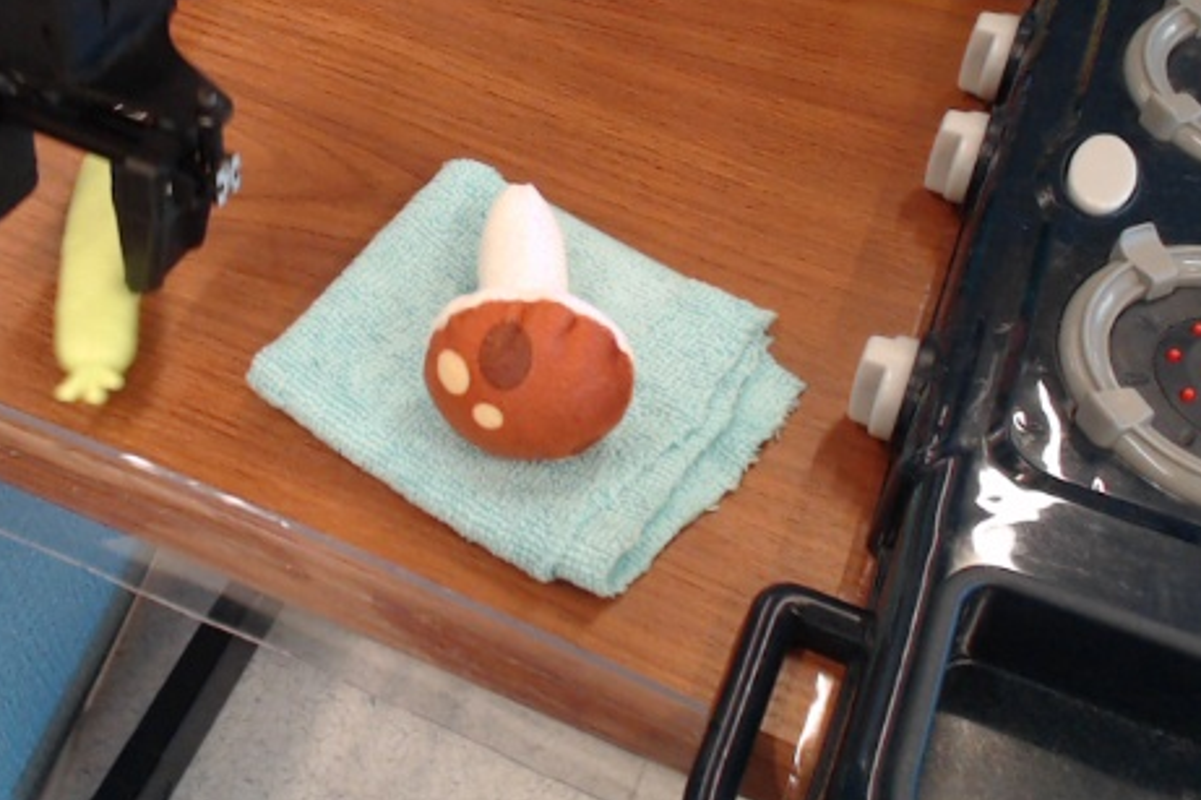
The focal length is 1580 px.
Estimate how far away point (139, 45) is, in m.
0.401
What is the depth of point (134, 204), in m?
0.401
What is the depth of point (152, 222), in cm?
40.3
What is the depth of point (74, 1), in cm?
37.6
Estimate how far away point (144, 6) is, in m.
0.405
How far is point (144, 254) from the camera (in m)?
0.414
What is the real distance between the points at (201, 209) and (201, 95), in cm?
5.2
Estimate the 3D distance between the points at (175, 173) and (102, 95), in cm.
2.6
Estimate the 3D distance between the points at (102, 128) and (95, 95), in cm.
1.8
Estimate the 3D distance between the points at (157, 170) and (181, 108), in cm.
1.8
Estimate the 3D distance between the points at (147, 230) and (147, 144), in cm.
2.5
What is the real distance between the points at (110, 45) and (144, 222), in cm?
4.6
